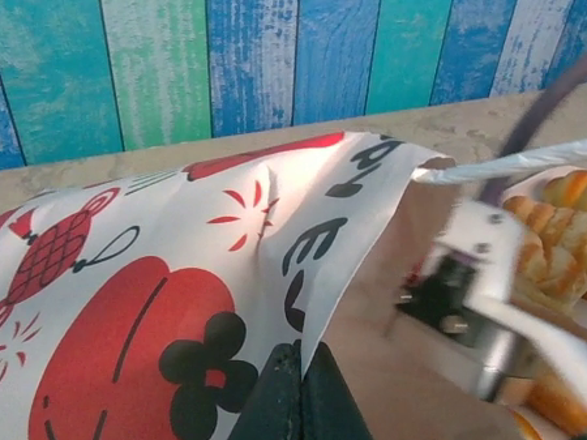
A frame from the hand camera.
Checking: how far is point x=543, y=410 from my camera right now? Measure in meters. approximately 0.30 meters
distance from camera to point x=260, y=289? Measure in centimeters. approximately 14 centimeters
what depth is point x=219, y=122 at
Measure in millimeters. approximately 554 millimeters
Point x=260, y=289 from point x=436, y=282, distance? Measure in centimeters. approximately 6 centimeters
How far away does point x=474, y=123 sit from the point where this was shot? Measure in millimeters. approximately 601 millimeters
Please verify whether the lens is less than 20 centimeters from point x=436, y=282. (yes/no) yes
